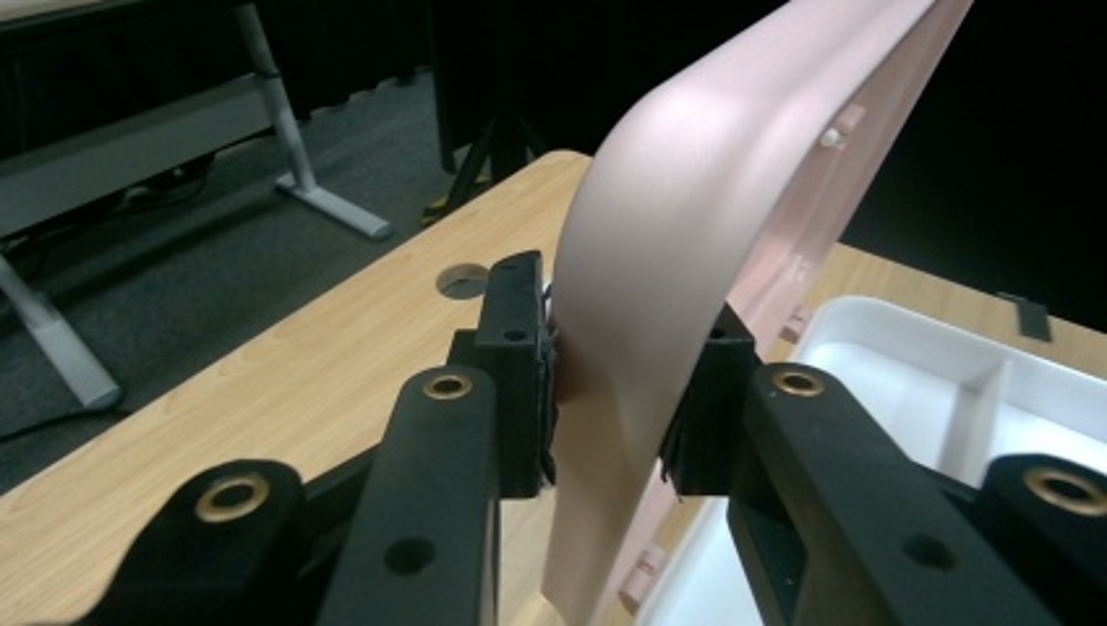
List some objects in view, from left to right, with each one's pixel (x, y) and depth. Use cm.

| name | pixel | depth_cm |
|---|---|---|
| gray metal-leg table | [43, 183] | 126.1 |
| black tripod | [507, 142] | 146.6 |

